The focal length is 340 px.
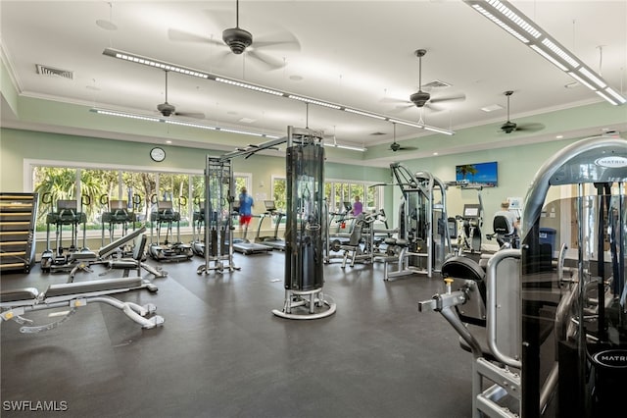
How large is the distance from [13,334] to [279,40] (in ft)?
15.8

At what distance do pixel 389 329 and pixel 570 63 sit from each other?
4.16 meters

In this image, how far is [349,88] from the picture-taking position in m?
7.11

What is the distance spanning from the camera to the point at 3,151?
770 centimetres

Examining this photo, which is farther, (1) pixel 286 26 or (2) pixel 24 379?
(1) pixel 286 26

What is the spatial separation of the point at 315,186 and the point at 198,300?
224 centimetres

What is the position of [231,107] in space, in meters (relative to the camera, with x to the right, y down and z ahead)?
(-2.04, -2.53, 8.38)

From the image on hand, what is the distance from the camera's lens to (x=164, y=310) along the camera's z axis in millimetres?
4145

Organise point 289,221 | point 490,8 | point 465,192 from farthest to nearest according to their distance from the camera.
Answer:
point 465,192 > point 289,221 > point 490,8

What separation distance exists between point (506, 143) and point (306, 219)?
816cm

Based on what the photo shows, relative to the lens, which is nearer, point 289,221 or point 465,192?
point 289,221

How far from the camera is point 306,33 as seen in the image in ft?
15.9

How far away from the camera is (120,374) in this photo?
101 inches

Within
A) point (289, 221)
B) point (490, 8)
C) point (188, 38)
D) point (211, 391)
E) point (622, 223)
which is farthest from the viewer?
point (188, 38)

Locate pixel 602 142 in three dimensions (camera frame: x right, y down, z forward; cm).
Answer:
(105, -24, 123)

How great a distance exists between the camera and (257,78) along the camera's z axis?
6512 millimetres

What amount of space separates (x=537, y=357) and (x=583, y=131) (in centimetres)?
914

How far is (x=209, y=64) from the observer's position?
587 cm

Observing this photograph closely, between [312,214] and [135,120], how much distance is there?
666cm

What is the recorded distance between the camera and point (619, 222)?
1.30m

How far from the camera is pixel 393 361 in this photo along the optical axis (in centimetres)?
277

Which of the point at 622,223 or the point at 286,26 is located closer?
the point at 622,223

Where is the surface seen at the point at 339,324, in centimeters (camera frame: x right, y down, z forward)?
(29, 127, 370)
